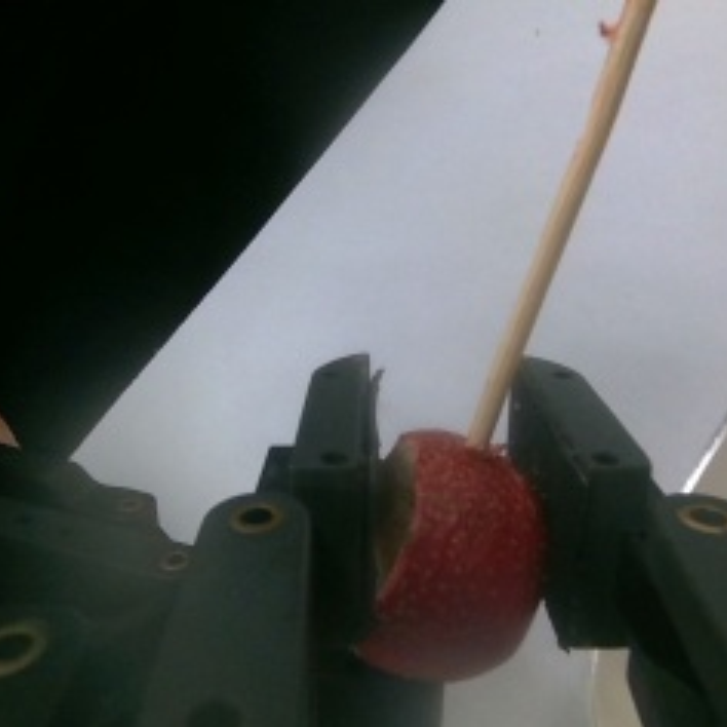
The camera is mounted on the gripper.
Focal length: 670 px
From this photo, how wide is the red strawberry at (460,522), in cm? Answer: About 2.0 centimeters
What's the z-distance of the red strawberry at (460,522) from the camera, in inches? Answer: About 3.2 inches
